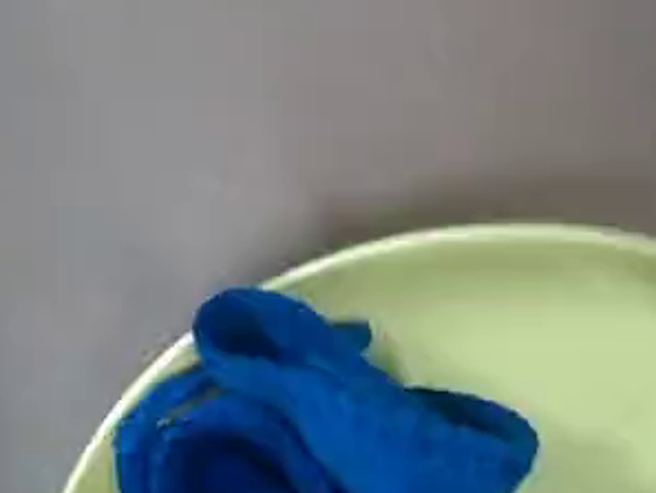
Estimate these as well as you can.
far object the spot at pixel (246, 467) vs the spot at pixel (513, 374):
spot at pixel (513, 374)
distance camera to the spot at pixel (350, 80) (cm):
15.6
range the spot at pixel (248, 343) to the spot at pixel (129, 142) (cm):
5.4
